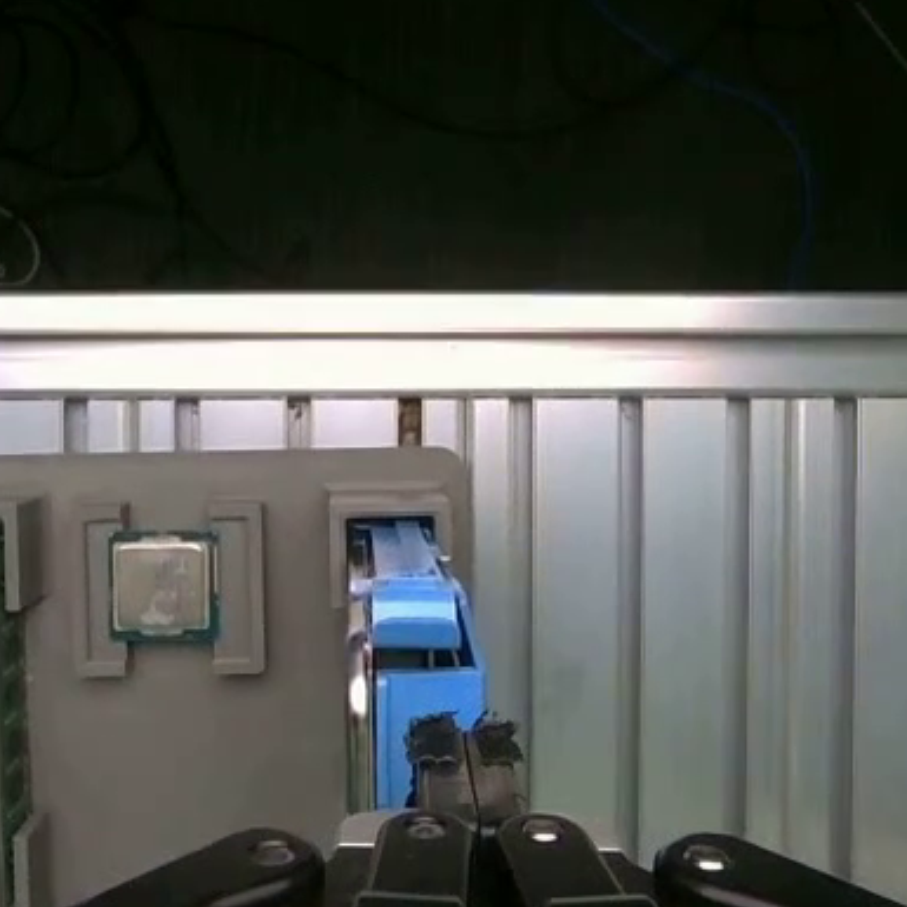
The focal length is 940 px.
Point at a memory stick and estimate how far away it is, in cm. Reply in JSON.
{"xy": [8, 707], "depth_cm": 30.7}
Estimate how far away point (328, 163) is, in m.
1.152
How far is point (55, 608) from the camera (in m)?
0.324
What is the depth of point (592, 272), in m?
1.169
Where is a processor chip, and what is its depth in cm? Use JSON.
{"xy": [163, 587], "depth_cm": 31.3}
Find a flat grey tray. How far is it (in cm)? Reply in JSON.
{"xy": [267, 755], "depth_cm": 32.6}
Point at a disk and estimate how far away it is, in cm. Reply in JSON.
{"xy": [411, 646], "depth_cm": 18.5}
